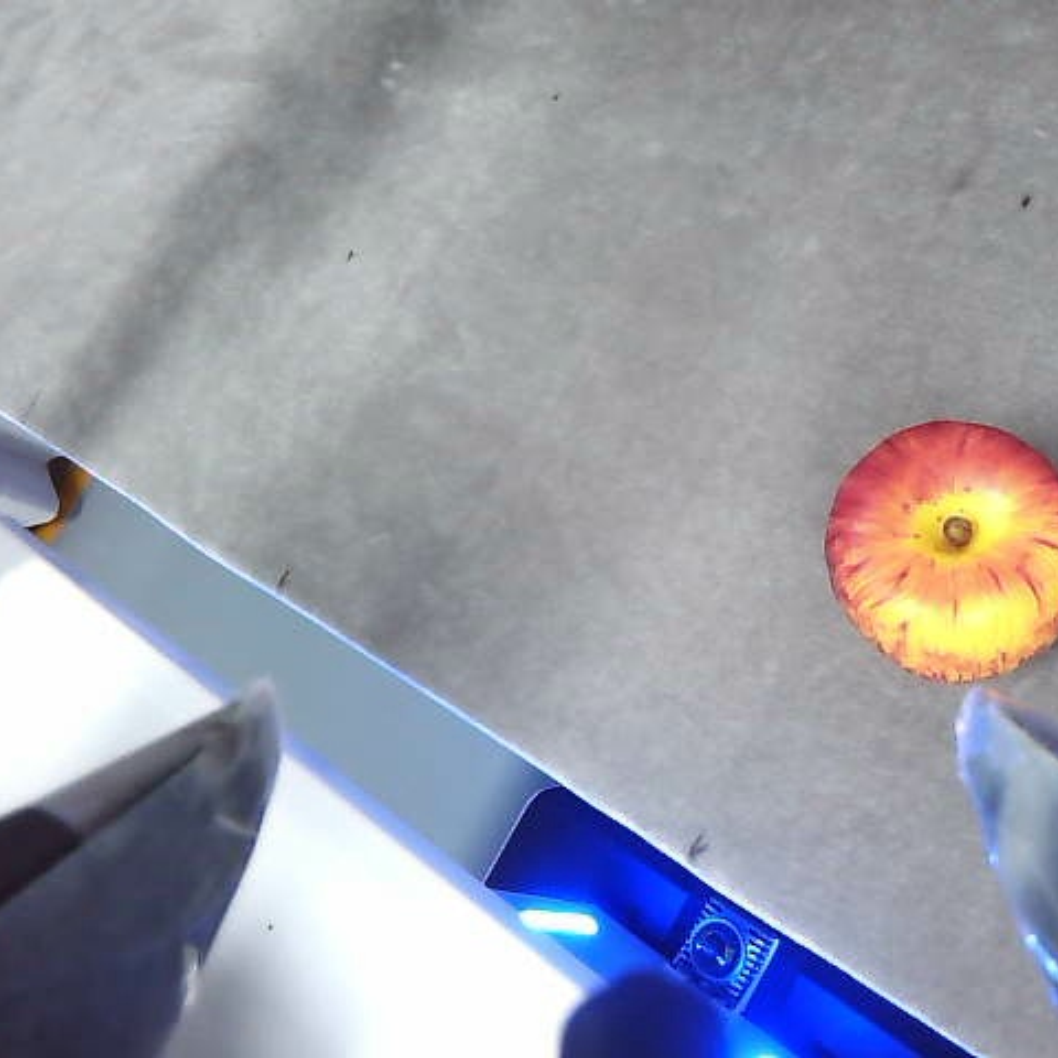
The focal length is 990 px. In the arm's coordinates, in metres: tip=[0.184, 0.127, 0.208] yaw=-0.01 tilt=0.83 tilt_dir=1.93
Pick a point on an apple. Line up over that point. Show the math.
Apple: at (955, 530)
Spot straight below the gripper: (863, 843)
Gap right in the picture ≈ 0.041 m
Gap up in the picture ≈ 0.074 m
Picture right, in the arm's axes = (cos(yaw), sin(yaw)) = (cos(-0.01), sin(-0.01)) = (1.000, -0.010)
Picture up, in the arm's axes = (-sin(yaw), cos(yaw)) = (0.010, 1.000)
Move = gap right × picture right + gap up × picture up = 0.041 × (1.000, -0.010) + 0.074 × (0.010, 1.000) = (0.042, 0.074) m
New position = tip + move = (0.184, 0.127) + (0.042, 0.074) = (0.226, 0.201) m
Distance to move = √(0.042² + 0.074²) = 0.085 m
Lined up before the move (within 0.02 m)? 0.085 ≥ 0.02, so no
